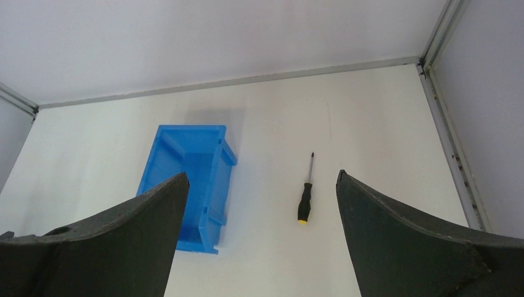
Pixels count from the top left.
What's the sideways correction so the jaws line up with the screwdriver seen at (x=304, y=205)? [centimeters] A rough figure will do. right: 8 cm
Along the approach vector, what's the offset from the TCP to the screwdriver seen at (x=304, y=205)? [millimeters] about 161 mm
